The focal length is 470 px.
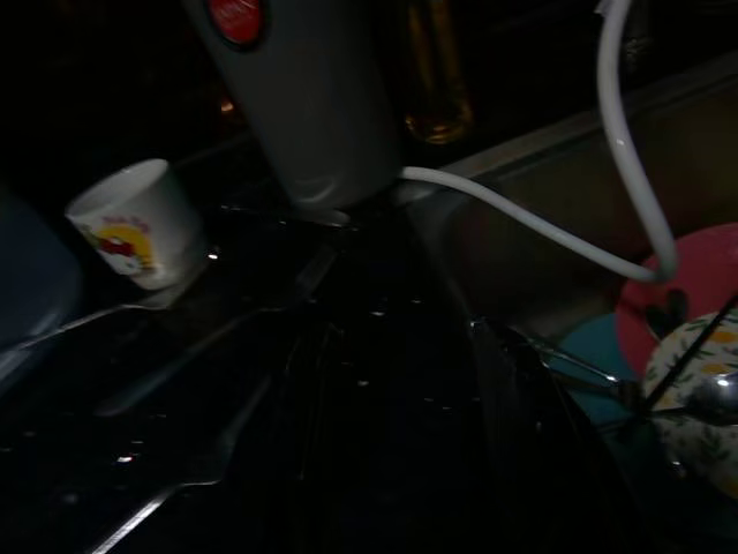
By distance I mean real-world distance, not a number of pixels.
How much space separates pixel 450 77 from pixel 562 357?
0.279 meters

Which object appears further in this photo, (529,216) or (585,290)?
(585,290)

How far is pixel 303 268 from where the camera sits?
1.098 feet

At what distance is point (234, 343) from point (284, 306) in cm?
3.9

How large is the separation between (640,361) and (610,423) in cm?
7.2

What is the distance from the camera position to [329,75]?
1.061 feet

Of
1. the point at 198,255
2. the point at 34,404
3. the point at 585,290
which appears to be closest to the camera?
the point at 34,404

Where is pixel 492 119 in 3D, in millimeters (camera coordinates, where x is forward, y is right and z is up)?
(434, 109, 142)

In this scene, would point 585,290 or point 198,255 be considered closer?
point 198,255

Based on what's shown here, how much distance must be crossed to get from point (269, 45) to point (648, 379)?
389mm

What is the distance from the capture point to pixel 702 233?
463mm

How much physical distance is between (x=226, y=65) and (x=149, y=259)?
15.6 cm

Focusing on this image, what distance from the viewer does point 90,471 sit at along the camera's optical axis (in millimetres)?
255

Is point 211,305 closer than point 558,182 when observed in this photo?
Yes

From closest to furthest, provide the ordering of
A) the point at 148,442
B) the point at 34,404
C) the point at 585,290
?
the point at 148,442 → the point at 34,404 → the point at 585,290

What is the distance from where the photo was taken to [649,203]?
0.841ft

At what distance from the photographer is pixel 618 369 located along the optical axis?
42.5cm

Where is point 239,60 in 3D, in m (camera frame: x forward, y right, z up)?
(0.315, -0.091, 0.143)

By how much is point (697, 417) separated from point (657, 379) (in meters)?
0.039

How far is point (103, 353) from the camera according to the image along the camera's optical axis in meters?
0.340

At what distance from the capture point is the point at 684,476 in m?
0.343

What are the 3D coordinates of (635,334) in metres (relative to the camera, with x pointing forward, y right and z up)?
(0.443, 0.246, -0.057)

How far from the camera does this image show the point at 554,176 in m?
0.409
